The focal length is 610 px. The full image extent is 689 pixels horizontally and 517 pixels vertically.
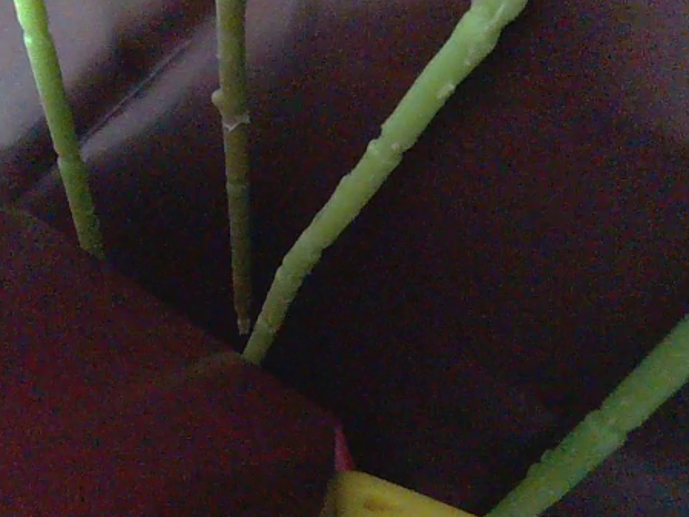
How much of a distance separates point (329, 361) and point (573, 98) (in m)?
0.07

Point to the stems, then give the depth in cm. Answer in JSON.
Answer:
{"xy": [396, 146], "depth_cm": 8.7}

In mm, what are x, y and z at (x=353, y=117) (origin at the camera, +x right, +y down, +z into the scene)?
(1, -22, 93)

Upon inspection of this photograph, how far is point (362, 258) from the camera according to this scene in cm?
10.5

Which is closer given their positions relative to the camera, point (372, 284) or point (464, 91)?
point (464, 91)

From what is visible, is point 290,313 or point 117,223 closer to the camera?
point 290,313

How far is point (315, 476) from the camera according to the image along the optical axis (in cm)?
8.5

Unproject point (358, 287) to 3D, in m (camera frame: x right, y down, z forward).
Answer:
(0.002, 0.005, 0.109)

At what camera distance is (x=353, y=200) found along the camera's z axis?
97 millimetres

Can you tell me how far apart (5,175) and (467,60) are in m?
0.19

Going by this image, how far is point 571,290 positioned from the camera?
0.08 metres

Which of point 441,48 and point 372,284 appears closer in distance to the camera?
point 441,48

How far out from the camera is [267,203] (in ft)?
0.38

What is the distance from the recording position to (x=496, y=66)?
2.97 inches

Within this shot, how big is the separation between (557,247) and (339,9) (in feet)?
0.15

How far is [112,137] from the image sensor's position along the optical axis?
145 mm

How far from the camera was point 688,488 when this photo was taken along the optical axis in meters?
0.08
